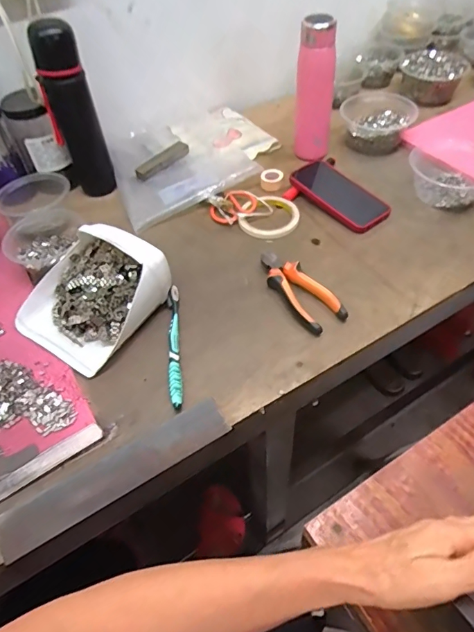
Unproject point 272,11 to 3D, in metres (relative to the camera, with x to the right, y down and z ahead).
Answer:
(0.069, -0.587, 0.862)

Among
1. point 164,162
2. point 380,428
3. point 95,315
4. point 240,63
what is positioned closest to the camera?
point 95,315

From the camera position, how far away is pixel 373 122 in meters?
0.851

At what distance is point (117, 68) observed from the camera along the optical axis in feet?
2.387

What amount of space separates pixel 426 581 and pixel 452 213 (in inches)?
22.36

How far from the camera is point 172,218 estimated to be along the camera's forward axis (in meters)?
0.729

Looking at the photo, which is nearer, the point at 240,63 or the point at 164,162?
the point at 164,162

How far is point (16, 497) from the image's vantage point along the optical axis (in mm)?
460

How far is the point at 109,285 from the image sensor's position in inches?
22.83

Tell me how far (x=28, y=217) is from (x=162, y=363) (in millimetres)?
327

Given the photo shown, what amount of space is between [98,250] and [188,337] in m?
0.173

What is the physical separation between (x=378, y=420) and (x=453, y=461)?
0.596m

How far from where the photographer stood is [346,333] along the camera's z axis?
572 mm

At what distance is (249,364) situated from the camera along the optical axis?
1.801 ft

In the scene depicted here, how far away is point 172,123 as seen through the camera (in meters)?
0.863

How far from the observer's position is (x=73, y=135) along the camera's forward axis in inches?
29.01

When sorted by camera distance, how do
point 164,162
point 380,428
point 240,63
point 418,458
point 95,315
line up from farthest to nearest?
point 380,428 → point 240,63 → point 164,162 → point 95,315 → point 418,458

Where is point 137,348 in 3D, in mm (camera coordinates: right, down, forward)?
(-127, 42, 569)

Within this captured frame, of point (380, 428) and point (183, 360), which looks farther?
point (380, 428)

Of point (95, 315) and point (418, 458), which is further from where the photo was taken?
point (95, 315)

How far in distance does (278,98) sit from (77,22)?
431 millimetres

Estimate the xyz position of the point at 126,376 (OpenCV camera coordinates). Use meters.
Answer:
(-0.135, 0.074, 0.546)

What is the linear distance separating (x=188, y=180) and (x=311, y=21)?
299mm
